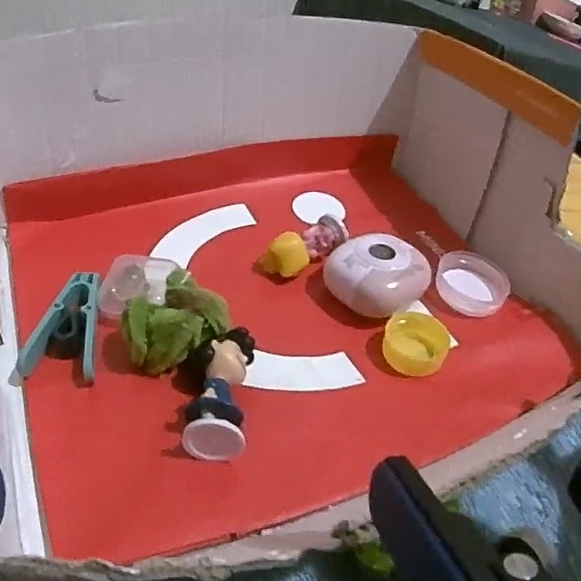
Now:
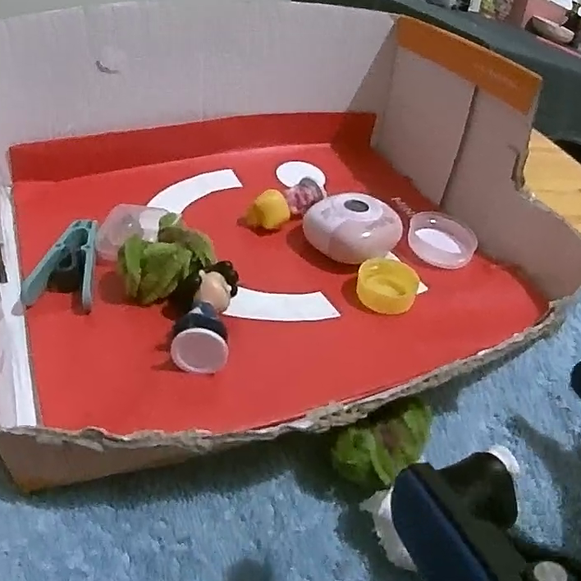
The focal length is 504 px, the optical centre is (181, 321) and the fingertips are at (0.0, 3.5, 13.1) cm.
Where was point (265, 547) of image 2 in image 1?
out of view
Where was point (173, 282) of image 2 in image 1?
[183, 353]
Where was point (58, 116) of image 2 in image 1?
[56, 149]
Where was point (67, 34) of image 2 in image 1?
[61, 59]
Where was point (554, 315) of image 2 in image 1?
out of view
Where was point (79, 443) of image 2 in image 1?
[83, 576]
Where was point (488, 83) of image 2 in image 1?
[523, 109]
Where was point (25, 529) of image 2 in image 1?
out of view
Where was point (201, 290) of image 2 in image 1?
[214, 363]
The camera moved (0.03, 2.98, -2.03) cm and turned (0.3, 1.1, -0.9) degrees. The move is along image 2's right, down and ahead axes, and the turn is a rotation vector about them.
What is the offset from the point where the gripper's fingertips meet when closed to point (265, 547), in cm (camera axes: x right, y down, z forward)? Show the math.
Match in image 1: out of view, so can't triangulate
Estimated depth ≈ 15.2 cm
Right of the camera ≈ 2.7 cm
Down from the camera ≈ 7.4 cm
From the fingertips = (right, down, depth) - fingertips = (2.7, 7.4, 15.2) - (0.0, 3.5, 13.1) = (2.7, 3.9, 2.1) cm
Between the fingers? no
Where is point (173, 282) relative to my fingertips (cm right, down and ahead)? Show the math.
Match in image 1: (183, 353)
Lens distortion: small
Without the rotation = (183, 353) rotated by (-0.3, -1.1, 0.9) degrees = (173, 356)
Shift in y = 356 - 282 = 74 px
Pixels from centre = 356 - 321 = 35 px
Depth = (focal length * move down - pixels from centre * move ahead) / shift = (504 * 2.98 - 35 * (-2.03)) / 74 = (1501.92 - (-71.05)) / 74 = 1572.97 / 74 = 21.3 cm
Right of the camera = (x - centre x) * depth / focal length = (173 - 181) * 21.3 / 504 = -0.3 cm
Down from the camera = (y - centre y) * depth / focal length = (282 - 321) * 21.3 / 504 = -1.6 cm
From the fingertips = (right, down, depth) - fingertips = (-0.3, -1.6, 21.3) - (0.0, 3.5, 13.1) = (-0.3, -5.1, 8.2) cm
Between the fingers? no
